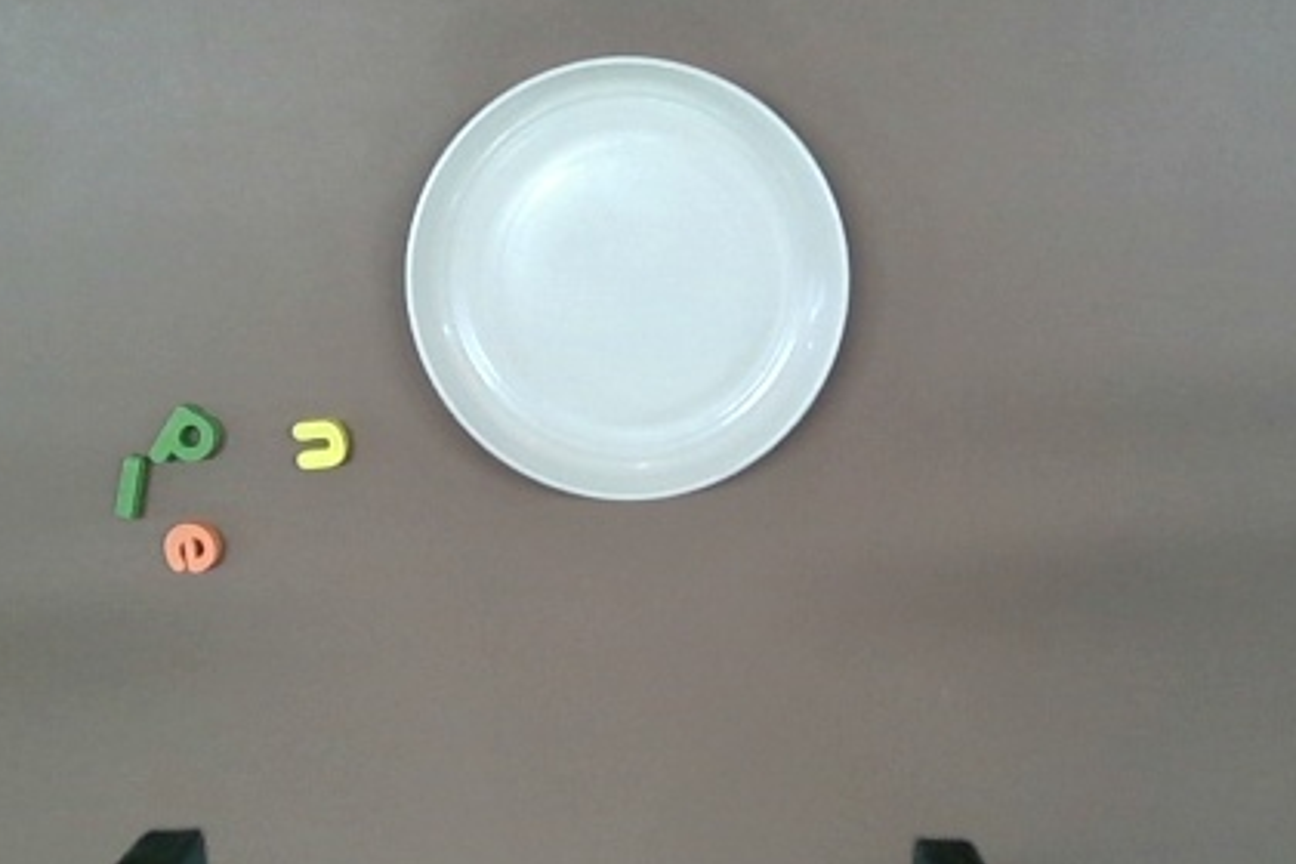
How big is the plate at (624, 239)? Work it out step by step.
Actual span ≈ 19.9 cm
Opposite edges: (405, 279), (847, 279)
Span in pixels = 847 - 405 = 442 px
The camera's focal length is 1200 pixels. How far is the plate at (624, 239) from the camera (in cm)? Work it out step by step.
Depth = focal length · actual span / span in pixels = 1200 · 19.9 / 442 = 54.0 cm
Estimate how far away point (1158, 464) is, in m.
0.57
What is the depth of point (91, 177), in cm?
55.6
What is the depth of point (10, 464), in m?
0.59
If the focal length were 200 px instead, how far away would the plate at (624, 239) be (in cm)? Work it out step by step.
Depth = focal length · actual span / span in pixels = 200 · 19.9 / 442 = 9.0 cm
